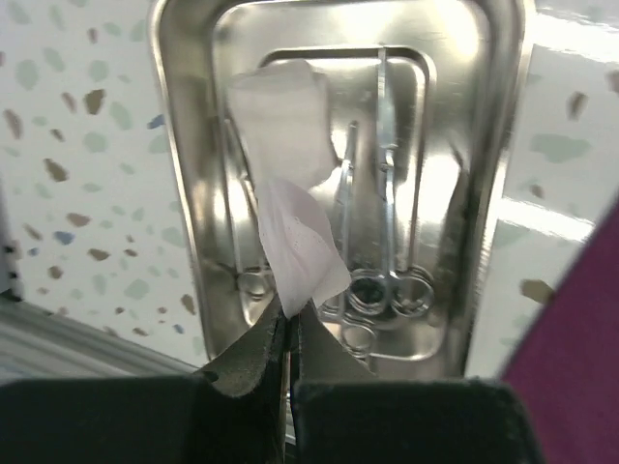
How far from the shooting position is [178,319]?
30.5cm

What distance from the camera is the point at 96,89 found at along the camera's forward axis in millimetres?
237

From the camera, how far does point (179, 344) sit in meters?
0.318

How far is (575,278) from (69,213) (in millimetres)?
347

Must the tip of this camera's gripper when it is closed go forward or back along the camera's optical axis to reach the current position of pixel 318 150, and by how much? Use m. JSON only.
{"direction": "forward", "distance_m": 0.059}

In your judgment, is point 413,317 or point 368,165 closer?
point 368,165

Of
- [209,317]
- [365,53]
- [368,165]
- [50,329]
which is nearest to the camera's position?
[365,53]

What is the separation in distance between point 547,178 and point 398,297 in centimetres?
10.9

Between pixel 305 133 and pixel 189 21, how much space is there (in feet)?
0.254

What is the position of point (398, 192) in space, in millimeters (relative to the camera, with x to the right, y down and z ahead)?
(48, -24, 217)

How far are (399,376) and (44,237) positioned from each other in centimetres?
30.2

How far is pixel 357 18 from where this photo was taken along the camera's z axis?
0.186 meters

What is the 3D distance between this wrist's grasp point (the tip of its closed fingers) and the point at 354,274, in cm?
10.1

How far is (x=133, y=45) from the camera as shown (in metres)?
0.220

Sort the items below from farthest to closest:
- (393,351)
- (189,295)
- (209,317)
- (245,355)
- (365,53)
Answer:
(189,295) > (393,351) > (209,317) > (365,53) > (245,355)

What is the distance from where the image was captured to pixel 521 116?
18.6 centimetres

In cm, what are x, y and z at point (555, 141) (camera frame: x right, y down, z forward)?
(12.0, -4.7, 18.7)

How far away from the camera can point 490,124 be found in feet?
0.596

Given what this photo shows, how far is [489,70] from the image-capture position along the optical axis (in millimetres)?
181

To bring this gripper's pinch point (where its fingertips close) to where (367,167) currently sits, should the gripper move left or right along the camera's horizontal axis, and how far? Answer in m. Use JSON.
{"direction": "right", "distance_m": 0.037}

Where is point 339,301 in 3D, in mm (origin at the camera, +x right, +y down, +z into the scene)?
(16, 44, 254)

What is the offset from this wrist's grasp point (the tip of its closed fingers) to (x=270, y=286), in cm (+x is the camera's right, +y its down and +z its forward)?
(-2.4, 1.2, 11.7)

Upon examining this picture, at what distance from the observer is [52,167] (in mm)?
273

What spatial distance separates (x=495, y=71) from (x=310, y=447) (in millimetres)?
195

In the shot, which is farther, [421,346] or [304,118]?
[421,346]

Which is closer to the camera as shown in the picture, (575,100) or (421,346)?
(575,100)

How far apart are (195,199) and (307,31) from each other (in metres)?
0.108
